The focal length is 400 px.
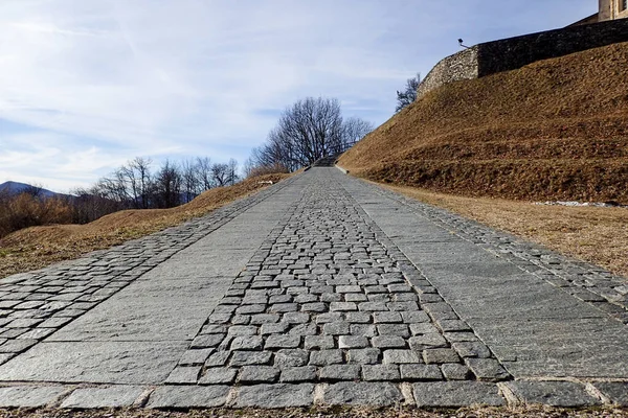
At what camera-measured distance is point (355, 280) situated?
4371 mm

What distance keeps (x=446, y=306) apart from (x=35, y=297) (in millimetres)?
4022

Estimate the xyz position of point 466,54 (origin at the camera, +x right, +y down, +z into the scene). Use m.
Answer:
(13.54, -13.73, 35.25)

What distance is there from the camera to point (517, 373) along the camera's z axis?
2.39 meters

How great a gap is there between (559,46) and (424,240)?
3365 centimetres

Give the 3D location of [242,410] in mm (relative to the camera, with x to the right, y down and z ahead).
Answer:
(-382, 1073, 2111)

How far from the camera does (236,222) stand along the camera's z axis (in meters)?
9.03

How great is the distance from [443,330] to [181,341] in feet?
6.47

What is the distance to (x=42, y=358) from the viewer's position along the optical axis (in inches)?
107

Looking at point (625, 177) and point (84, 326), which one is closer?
point (84, 326)

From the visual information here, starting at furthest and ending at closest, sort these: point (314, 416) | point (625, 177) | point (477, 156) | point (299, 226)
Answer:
point (477, 156) > point (625, 177) > point (299, 226) > point (314, 416)

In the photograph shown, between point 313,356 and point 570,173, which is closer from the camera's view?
point 313,356

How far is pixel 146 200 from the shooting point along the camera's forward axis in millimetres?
67875

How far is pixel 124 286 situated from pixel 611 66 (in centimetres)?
3317

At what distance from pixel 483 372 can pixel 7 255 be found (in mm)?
7072

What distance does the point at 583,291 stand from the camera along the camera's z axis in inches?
151

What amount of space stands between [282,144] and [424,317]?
68943 millimetres

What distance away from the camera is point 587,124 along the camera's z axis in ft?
68.7

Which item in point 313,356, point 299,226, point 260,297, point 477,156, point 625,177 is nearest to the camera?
point 313,356

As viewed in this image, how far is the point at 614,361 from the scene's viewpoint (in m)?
2.50

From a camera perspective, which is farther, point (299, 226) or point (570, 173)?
point (570, 173)

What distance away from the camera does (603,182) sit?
14.9 m

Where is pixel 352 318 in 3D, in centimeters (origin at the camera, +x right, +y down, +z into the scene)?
(32, 91, 330)
